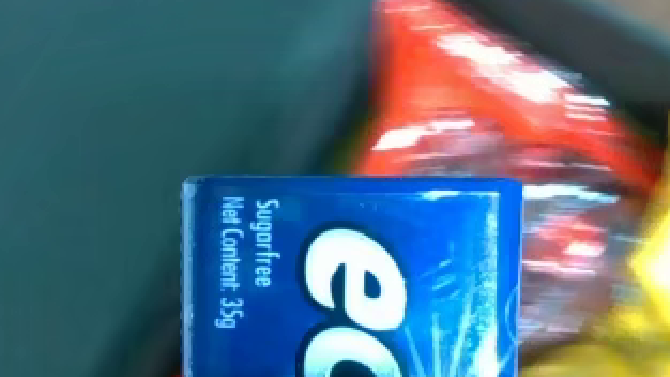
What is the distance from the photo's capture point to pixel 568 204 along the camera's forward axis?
0.615 feet

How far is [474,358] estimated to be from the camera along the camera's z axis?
0.07 m

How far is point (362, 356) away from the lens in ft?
0.24

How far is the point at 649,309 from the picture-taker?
0.584ft

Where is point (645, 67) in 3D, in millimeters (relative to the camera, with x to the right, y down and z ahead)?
(80, -31, 181)

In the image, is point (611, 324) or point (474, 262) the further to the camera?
point (611, 324)

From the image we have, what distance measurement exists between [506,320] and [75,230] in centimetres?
14.7

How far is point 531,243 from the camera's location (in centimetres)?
18.4

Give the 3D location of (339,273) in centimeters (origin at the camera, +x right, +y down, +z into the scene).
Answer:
(0.0, 0.9, 7.5)

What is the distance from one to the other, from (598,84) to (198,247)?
0.503ft

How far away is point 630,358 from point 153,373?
12.3cm

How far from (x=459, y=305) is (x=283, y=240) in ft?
0.07

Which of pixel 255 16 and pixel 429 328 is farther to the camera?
pixel 255 16

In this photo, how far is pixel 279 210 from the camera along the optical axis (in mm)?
75

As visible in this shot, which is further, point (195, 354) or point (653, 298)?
point (653, 298)

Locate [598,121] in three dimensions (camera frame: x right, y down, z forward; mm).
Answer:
(74, -19, 197)

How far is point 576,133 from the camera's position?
19.5 cm

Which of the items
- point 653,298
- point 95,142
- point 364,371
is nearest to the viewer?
point 364,371

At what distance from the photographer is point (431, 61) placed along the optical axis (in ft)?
0.64

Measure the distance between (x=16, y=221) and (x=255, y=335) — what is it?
15.9cm

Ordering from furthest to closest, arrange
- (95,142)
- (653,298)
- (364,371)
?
(95,142)
(653,298)
(364,371)

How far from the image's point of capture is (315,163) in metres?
0.20

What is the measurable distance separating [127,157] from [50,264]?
1.45 inches
